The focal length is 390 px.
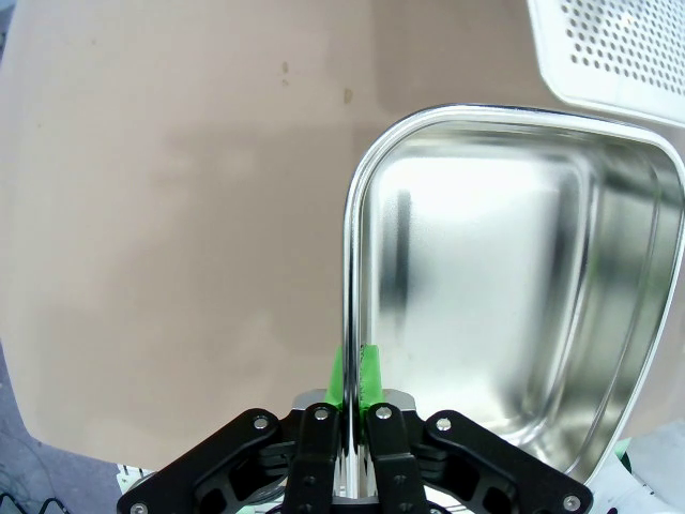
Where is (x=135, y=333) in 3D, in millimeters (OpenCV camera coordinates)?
(-197, 67, 330)

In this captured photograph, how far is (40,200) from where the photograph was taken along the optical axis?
0.29 meters

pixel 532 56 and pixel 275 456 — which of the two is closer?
pixel 275 456

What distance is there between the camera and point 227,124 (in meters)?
0.30

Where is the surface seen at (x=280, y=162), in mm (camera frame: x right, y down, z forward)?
(-51, -84, 315)

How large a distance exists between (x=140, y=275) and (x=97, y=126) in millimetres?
143

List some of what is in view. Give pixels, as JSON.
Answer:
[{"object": "empty tin", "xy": [514, 301]}]

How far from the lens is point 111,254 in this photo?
12.28 inches

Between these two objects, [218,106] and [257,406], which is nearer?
[218,106]

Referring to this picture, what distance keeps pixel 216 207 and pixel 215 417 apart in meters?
0.21

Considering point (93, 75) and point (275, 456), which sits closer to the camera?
point (275, 456)

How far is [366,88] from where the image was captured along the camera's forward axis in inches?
12.16

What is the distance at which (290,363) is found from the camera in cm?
35.5

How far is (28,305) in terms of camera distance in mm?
309

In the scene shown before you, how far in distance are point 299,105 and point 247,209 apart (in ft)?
0.32

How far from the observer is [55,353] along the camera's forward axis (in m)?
0.32

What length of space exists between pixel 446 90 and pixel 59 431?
1.832ft

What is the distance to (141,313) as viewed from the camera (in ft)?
1.07
